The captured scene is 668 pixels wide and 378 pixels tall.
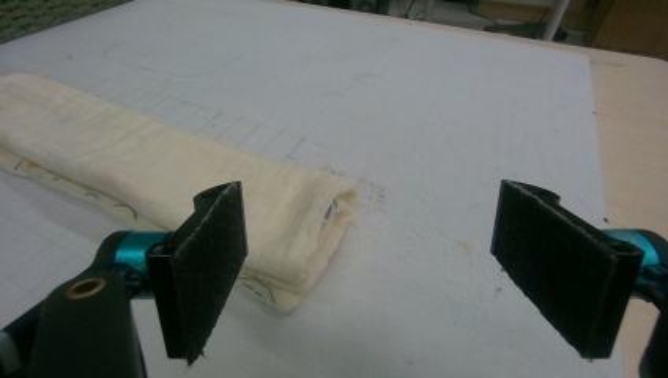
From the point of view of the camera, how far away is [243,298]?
0.163 m

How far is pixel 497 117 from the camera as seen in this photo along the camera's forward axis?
0.273 metres

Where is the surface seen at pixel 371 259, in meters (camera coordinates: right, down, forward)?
(0.020, 0.037, 0.179)

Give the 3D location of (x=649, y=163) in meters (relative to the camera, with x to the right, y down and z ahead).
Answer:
(0.221, -0.018, 0.238)

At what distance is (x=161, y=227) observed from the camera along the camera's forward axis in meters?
0.181

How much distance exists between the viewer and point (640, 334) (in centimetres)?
15.3

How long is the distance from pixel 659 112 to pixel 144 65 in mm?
472

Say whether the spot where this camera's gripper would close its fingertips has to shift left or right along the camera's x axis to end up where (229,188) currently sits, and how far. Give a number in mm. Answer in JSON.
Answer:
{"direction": "left", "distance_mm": 37}

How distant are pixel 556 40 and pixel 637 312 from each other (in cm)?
233.2

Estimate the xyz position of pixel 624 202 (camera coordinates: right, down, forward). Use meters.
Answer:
(0.180, 0.009, 0.210)

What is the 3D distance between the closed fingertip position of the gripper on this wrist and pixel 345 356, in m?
0.073

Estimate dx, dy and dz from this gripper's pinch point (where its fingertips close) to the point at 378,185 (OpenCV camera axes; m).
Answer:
(0.020, -0.009, 0.106)

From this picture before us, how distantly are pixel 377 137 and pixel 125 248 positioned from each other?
203 mm

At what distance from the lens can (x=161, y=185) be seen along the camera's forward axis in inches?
7.29

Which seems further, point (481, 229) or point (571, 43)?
point (571, 43)

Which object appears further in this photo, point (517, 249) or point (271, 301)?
point (271, 301)

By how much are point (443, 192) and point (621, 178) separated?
4.86 inches

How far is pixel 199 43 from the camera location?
0.379 m

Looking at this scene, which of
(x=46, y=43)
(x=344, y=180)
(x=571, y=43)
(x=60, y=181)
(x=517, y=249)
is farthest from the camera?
(x=571, y=43)

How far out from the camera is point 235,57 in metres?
0.352

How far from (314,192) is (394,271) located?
58 millimetres

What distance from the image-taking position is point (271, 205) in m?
0.185

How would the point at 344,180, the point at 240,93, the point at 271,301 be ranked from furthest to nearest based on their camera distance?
the point at 240,93 > the point at 344,180 > the point at 271,301

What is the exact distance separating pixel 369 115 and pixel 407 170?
69 mm

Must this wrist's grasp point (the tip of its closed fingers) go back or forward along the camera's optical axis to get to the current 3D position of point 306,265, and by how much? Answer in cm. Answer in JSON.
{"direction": "forward", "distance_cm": 3.3}

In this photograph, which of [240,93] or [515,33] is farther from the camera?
[515,33]

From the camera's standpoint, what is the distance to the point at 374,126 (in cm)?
26.4
